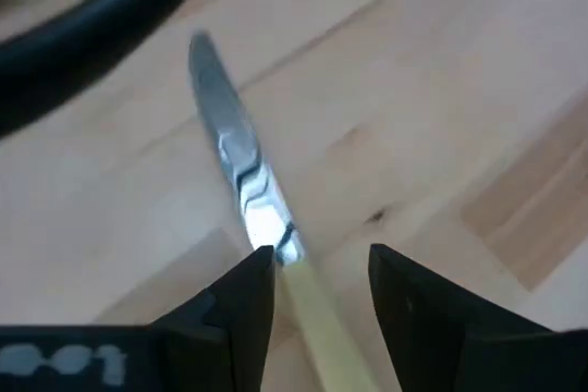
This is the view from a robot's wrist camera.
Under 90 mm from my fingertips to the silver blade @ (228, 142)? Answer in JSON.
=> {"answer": true}
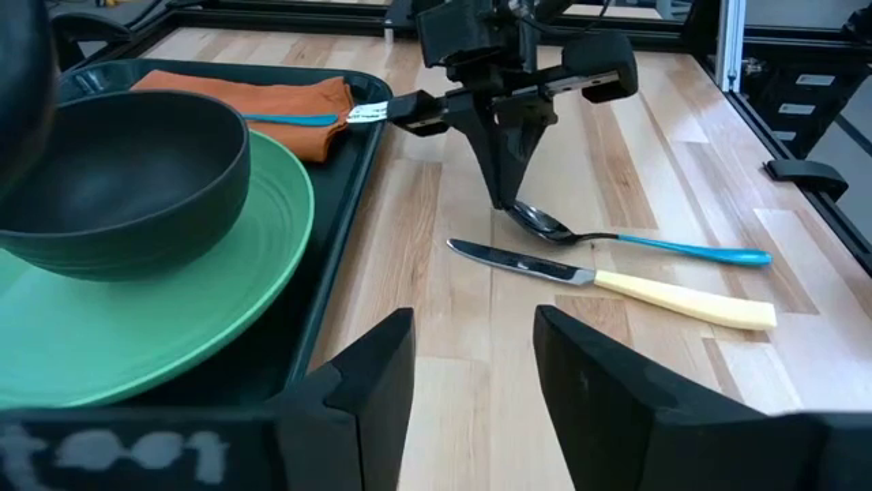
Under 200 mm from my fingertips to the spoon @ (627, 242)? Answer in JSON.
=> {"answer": false}
